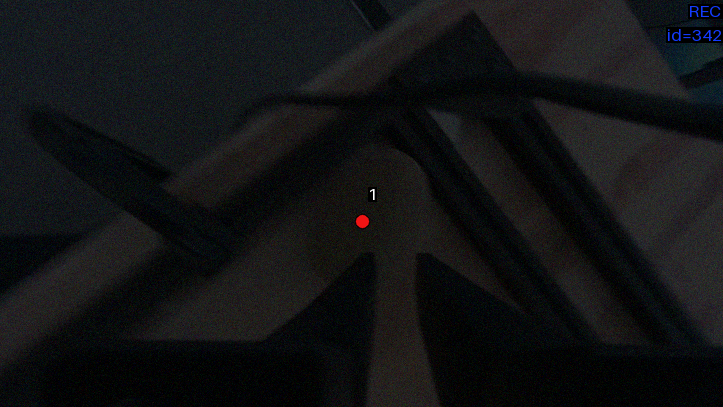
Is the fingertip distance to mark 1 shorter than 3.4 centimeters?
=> no
